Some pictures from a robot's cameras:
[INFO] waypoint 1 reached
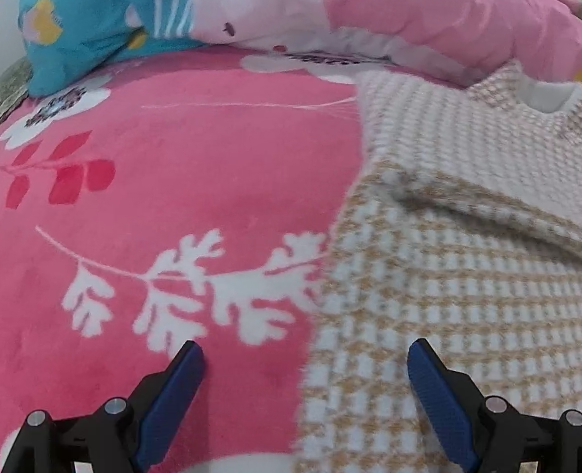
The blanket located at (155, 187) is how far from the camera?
about 191 millimeters
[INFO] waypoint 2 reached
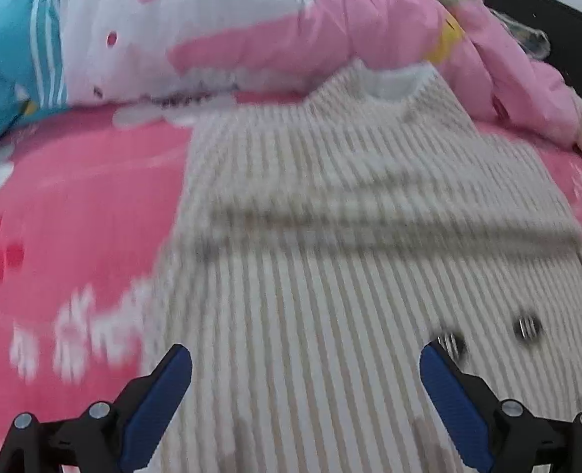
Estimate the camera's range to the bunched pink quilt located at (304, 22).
about 310 millimeters
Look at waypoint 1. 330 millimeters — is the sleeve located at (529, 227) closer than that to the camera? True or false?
true
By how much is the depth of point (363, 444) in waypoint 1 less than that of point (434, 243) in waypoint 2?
121 millimeters
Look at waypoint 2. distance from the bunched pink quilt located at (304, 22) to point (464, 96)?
about 265 millimeters
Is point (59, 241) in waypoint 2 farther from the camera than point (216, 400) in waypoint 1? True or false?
true
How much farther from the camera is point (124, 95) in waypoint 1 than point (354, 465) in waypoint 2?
211 millimeters
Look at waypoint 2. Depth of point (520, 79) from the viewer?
about 345 millimeters
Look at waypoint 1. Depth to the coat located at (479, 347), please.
about 105 millimeters
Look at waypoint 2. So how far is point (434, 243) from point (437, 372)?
about 137 millimeters
